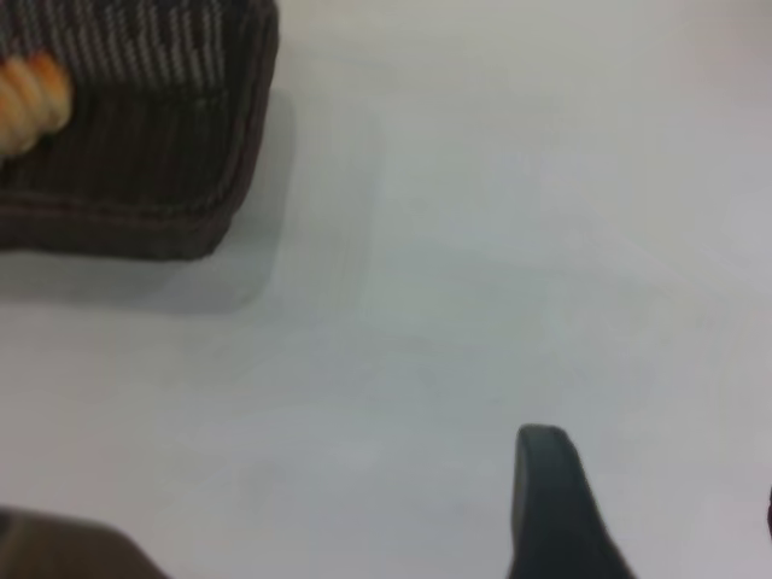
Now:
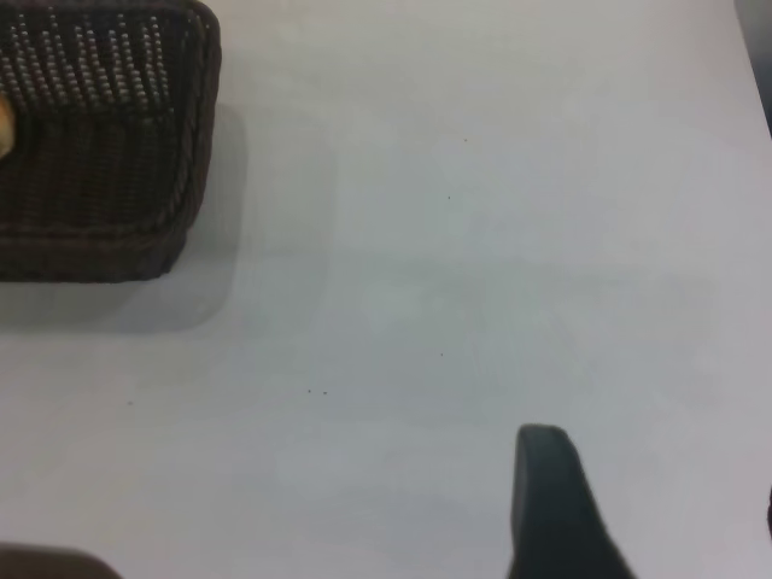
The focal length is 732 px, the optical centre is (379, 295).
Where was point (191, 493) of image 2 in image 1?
[218, 476]
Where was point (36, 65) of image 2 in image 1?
[98, 41]
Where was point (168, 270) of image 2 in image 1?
[211, 253]
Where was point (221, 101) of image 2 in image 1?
[275, 87]
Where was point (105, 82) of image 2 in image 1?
[163, 61]
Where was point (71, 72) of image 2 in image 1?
[131, 50]
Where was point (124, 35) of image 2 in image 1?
[186, 15]
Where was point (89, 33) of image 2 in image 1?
[152, 10]
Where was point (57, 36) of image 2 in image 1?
[120, 13]
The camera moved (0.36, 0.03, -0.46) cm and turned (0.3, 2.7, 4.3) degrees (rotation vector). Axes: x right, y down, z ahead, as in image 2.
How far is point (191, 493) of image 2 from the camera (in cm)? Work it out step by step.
Match in image 1: (218, 476)
Lens distortion: small
Corrected for the turn = (218, 476) rotated by (-0.3, -2.7, -4.3) degrees = (196, 495)
Shift in x = 196 - 191 = 5 px, too small to triangulate
Depth: about 42.5 cm
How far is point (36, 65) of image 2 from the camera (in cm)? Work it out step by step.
Match in image 1: (98, 41)
Lens distortion: small
Corrected for the turn = (98, 41) rotated by (-0.3, -2.7, -4.3) degrees = (40, 64)
Shift in x = 40 - 36 = 4 px, too small to triangulate
Depth: about 50.9 cm
